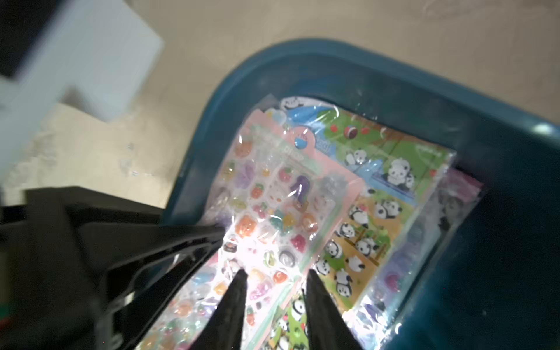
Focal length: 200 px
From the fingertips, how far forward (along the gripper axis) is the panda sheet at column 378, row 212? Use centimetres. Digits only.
3.2

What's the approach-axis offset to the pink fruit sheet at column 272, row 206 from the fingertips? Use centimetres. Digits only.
4.3

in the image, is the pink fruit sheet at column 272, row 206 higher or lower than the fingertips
Higher.

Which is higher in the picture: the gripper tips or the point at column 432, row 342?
The gripper tips.

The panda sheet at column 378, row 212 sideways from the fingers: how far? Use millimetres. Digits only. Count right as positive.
59

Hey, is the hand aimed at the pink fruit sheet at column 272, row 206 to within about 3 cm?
Yes.

